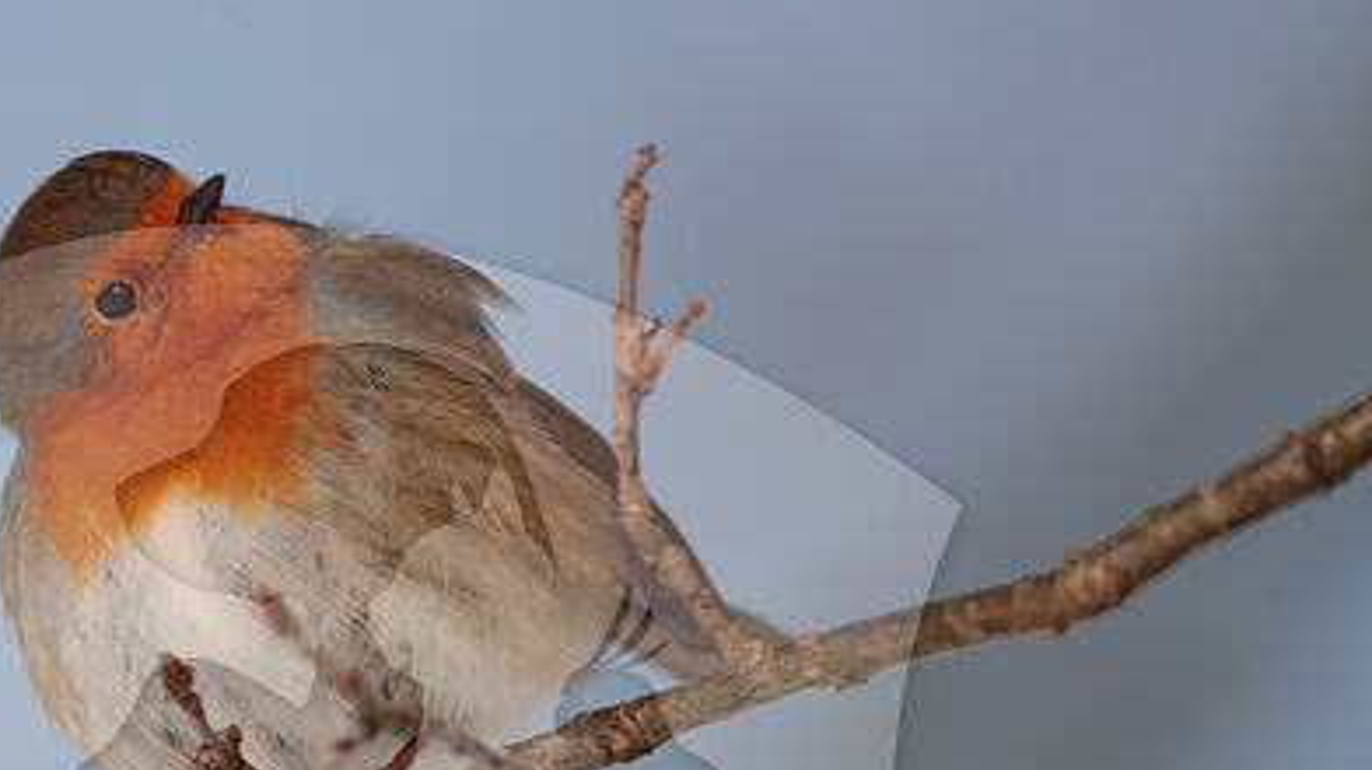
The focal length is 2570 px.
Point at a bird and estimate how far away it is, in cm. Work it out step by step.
Position in the image: (288, 502)
Opposite edges: (1, 243), (533, 719)
Size in pixels = √((533 - 1)² + (719 - 243)²) = 714 px
True size ≈ 8.6 cm
Depth = focal length · true size / size in pixels = 2570 · 8.6 / 714 = 31.0 cm
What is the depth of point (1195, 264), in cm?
34.6
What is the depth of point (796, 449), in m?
0.33
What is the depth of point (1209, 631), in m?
0.34
